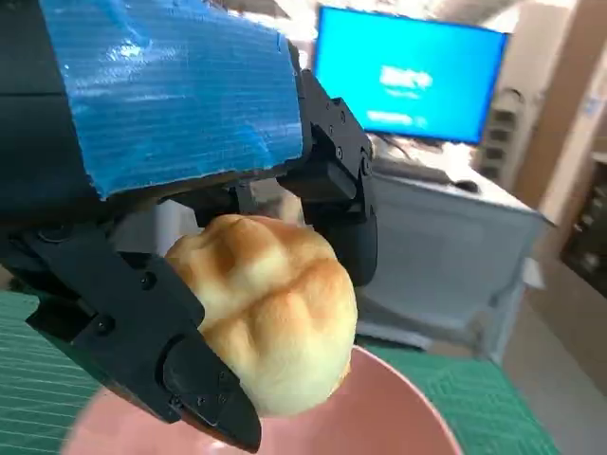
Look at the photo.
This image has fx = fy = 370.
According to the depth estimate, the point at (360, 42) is 95.7 centimeters from the camera.
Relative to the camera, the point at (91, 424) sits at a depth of 18.8 centimeters.
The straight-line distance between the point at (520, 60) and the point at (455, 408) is 435.0 centimeters.
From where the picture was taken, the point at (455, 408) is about 36.7 centimeters away.
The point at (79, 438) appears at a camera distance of 17.9 centimeters.
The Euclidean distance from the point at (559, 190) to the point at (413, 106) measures 293.0 centimeters.
